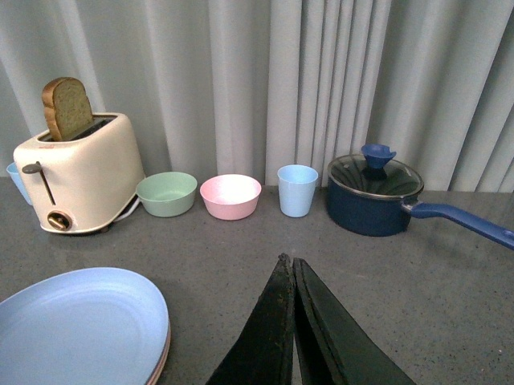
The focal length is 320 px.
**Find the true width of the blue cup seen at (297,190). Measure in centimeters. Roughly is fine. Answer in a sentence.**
A gripper closing on the blue cup seen at (297,190) needs an opening of about 6 centimeters.

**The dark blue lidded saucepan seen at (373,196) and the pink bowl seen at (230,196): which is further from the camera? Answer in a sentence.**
Between the dark blue lidded saucepan seen at (373,196) and the pink bowl seen at (230,196), the more distant from the lens is the pink bowl.

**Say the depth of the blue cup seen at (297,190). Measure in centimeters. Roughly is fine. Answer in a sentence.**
The blue cup seen at (297,190) sits 57 centimeters from the camera.

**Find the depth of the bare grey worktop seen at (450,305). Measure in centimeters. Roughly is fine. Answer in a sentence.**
The bare grey worktop seen at (450,305) appears at a camera distance of 43 centimeters.

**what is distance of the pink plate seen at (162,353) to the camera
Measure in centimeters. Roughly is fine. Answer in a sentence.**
The distance between the lens and the pink plate seen at (162,353) is 32 centimeters.

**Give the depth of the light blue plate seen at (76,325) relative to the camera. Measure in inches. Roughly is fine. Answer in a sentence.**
Along the camera's viewing axis, the light blue plate seen at (76,325) is 15 inches out.

